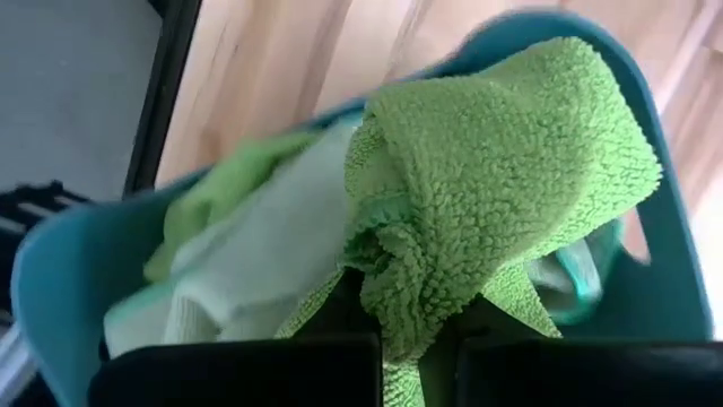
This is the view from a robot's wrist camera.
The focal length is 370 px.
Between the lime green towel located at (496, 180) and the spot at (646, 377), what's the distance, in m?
Looks like 0.047 m.

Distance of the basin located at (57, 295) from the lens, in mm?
Somewhere near 169 mm.

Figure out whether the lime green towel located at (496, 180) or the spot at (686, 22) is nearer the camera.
The lime green towel located at (496, 180), it seems.

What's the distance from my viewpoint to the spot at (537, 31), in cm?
13.4 cm from the camera.

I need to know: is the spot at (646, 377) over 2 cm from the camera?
yes

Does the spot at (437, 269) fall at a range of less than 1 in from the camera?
no

